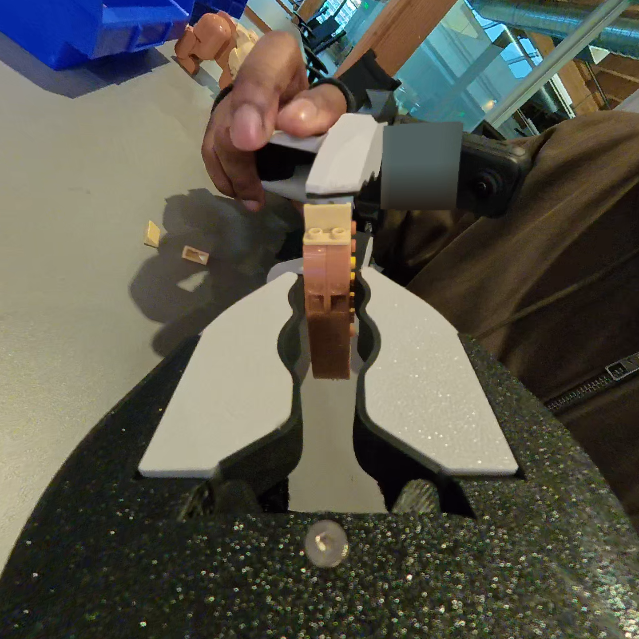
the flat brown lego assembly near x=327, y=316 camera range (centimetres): 13.2
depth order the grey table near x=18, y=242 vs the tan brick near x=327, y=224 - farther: grey table
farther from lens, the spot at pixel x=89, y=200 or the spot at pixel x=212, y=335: spot at pixel x=89, y=200
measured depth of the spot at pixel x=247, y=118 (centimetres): 14.5
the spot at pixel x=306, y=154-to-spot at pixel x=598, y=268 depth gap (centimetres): 5.2
